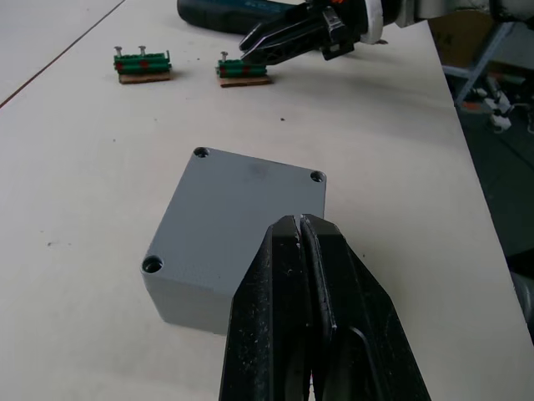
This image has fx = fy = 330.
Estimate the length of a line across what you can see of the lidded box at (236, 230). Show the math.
Real size ~ 9.3 cm
Opposite edges: (192, 327), (268, 160)
Size in the image = sqrt((268 - 192)**2 + (327 - 160)**2) = 183 px
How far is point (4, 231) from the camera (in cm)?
18.9
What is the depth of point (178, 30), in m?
0.357
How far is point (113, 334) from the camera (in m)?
0.162
